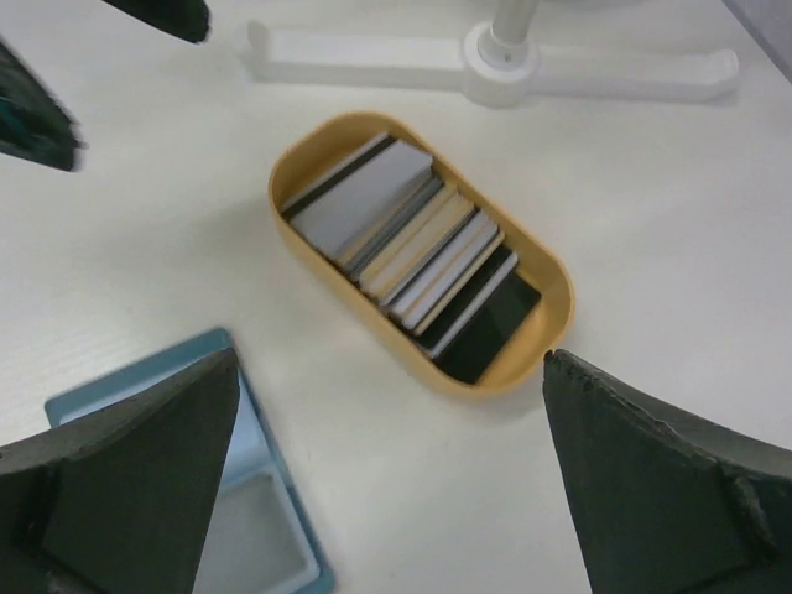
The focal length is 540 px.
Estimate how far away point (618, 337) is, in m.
0.343
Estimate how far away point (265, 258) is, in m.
0.337
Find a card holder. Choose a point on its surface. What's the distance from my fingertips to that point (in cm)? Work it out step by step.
Where the fingertips would meet: pixel (388, 359), depth ≈ 15.0 cm
Card holder: pixel (348, 130), depth ≈ 33.5 cm
Ahead = object depth - fingertip depth = 33.5 - 15.0 = 18.5 cm
Right of the fingertips ≈ -2.7 cm
Down from the fingertips ≈ -12.2 cm
Distance = sqrt(ahead^2 + right^2 + down^2) = sqrt(18.5^2 + (-2.7)^2 + (-12.2)^2) = 22.3 cm
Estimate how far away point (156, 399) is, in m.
0.104
